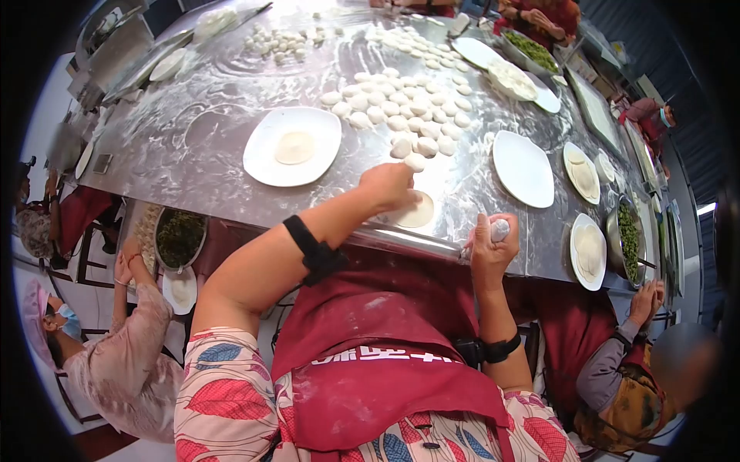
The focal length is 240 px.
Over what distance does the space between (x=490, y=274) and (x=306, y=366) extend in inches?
10.59

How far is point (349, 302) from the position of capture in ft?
1.237

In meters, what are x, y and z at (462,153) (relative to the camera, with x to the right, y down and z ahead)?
(0.179, -0.170, 0.431)

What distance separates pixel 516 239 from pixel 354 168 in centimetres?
29.1

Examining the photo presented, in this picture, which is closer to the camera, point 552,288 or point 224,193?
point 224,193

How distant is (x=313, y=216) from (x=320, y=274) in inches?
3.21

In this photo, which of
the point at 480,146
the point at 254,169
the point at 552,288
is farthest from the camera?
the point at 552,288

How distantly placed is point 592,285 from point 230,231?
1.193 meters

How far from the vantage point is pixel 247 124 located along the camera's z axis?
409 mm

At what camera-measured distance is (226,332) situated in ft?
0.571

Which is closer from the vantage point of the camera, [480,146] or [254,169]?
[254,169]

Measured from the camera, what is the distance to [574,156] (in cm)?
46.4

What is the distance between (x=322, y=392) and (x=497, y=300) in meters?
0.267

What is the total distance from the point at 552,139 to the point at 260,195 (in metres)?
0.752

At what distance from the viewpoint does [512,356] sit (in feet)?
0.974

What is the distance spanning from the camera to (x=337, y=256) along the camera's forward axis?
0.301m

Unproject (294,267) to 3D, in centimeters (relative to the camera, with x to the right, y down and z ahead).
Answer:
(-8.6, 3.2, 24.5)

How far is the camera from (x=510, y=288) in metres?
0.735

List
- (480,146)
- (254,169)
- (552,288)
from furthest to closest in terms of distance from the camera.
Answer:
(552,288) > (480,146) > (254,169)

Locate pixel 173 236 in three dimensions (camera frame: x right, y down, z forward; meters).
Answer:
(-0.641, -0.006, 0.551)

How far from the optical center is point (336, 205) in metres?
0.269

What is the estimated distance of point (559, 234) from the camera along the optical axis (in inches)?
16.67

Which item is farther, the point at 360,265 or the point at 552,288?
the point at 552,288
